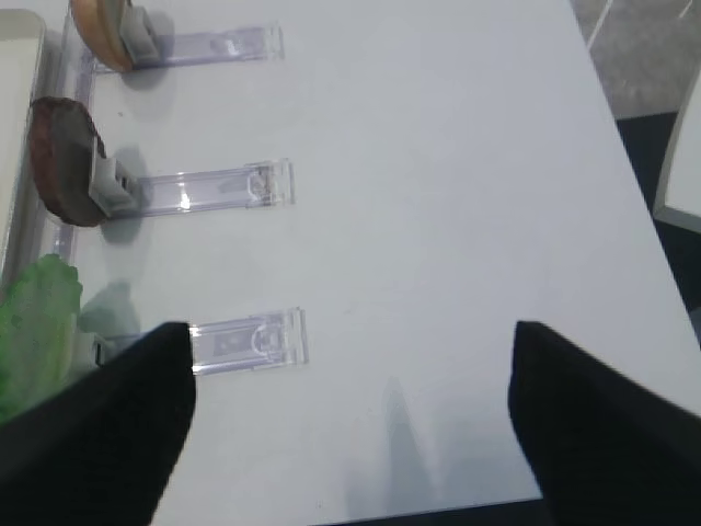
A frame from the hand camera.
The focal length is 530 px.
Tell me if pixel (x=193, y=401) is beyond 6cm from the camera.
Yes.

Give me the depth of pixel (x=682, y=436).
7.3cm.

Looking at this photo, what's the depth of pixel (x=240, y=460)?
33.7cm.

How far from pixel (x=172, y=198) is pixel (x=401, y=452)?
25.1cm.

